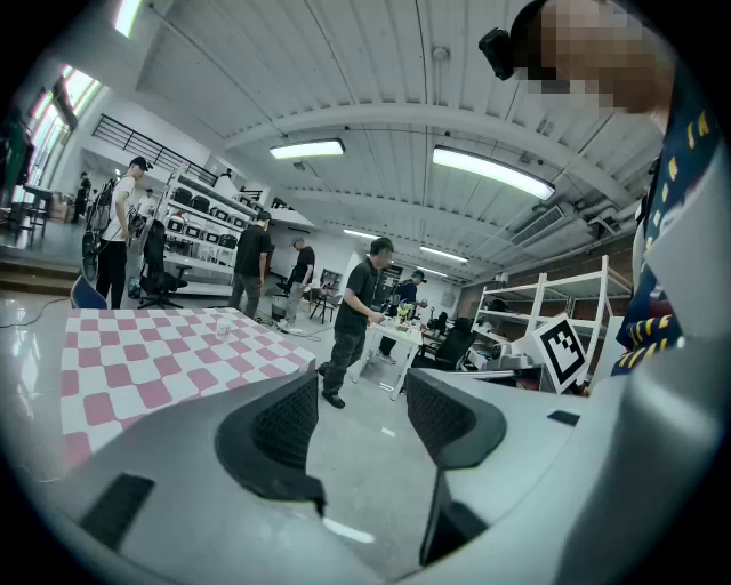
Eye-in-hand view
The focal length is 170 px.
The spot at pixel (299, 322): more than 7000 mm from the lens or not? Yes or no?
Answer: No.
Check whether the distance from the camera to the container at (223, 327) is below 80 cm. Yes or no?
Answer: Yes.
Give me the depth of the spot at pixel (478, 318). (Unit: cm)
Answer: 366.9 cm.
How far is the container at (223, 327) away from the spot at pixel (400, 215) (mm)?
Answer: 3826 mm.
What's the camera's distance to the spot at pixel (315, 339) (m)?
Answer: 2.900 m.
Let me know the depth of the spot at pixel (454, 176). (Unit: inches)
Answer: 75.0 in.
